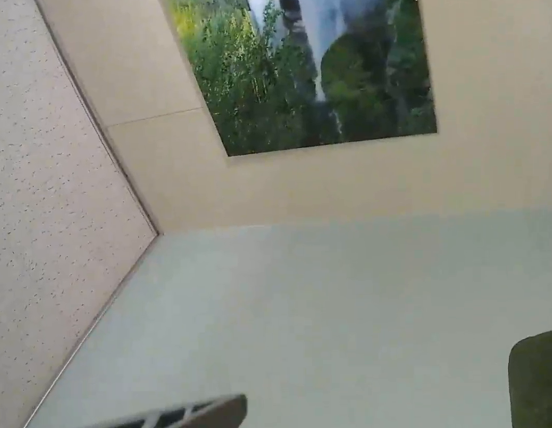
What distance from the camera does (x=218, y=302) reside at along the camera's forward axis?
6.058ft

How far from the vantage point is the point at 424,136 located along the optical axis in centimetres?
170.7

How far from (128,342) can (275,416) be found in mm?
714

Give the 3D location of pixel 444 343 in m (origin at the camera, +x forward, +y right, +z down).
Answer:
(1.346, 0.461, 0.362)

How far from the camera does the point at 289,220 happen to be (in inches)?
83.26

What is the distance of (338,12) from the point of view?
5.158ft

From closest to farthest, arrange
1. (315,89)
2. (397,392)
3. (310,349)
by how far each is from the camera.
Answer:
(397,392)
(310,349)
(315,89)

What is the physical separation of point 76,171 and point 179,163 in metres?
0.382

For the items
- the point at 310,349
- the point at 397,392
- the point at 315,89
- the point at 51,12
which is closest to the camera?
the point at 397,392

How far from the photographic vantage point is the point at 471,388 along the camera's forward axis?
1188 millimetres

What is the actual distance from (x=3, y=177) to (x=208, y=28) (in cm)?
82.5

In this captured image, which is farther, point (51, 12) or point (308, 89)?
point (51, 12)

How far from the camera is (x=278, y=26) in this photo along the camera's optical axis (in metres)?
1.665

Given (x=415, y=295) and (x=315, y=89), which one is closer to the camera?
(x=415, y=295)

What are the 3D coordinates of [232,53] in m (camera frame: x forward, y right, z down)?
(1.773, -0.151, -0.537)

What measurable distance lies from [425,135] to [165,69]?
0.949 m

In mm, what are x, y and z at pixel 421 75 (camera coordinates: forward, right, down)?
(1592, 451, -452)

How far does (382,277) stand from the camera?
1.661 m

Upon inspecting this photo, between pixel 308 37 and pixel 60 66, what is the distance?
38.37 inches

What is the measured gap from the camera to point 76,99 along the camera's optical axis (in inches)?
81.92

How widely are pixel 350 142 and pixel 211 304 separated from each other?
75.9cm

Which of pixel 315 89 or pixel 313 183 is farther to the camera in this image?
pixel 313 183

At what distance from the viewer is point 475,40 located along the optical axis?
1477 mm
